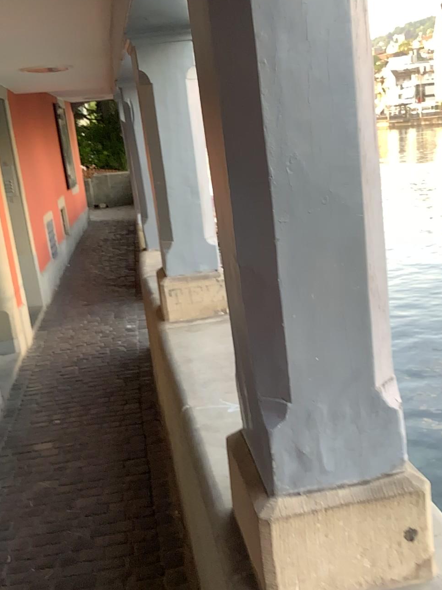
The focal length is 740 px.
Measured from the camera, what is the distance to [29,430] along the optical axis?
13.3ft

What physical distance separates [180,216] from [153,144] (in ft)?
1.03

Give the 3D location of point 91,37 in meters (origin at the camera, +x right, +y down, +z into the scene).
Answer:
(-0.74, -1.46, 4.36)

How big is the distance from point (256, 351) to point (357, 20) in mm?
487

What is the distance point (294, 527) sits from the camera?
112 centimetres

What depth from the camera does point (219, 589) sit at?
155 centimetres

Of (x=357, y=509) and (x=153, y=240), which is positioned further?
(x=153, y=240)

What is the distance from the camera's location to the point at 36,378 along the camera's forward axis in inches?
195

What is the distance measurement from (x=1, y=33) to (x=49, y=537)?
8.54 ft

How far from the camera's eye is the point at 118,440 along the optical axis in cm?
375

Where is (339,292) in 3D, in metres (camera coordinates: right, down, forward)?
(0.17, 0.00, 1.08)

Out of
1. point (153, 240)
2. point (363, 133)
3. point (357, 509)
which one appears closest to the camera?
point (363, 133)

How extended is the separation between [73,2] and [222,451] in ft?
8.23

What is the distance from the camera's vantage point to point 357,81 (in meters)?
1.04

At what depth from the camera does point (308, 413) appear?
1118 millimetres

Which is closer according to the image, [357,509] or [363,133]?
[363,133]

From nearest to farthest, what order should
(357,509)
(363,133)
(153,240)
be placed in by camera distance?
(363,133) → (357,509) → (153,240)

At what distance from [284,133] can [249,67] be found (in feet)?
0.32

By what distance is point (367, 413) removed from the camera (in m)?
1.13

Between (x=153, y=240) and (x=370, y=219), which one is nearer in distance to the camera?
(x=370, y=219)

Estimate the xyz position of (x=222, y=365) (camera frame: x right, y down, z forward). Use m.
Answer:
(0.00, 0.23, 2.38)

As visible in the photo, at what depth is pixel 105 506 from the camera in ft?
10.0

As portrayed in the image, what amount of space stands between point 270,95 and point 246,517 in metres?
0.67
